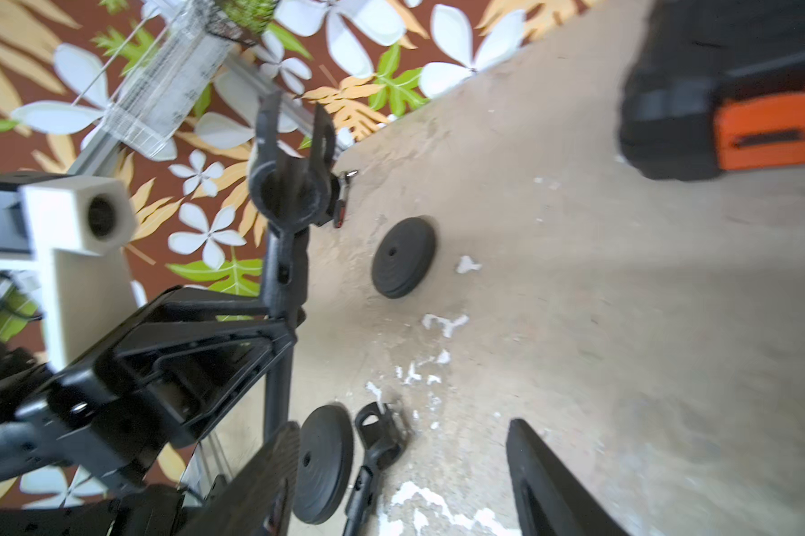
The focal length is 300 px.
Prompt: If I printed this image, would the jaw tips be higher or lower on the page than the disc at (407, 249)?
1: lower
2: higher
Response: 1

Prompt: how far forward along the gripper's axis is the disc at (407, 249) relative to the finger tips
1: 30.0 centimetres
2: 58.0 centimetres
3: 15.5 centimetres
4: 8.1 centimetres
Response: 1

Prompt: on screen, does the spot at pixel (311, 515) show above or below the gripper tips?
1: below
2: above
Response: 1

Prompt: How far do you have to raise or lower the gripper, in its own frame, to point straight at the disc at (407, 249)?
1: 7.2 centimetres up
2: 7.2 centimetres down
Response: 2

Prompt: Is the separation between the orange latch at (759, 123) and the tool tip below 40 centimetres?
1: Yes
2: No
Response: 1

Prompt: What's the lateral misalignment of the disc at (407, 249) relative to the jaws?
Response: 0.5 centimetres to the right

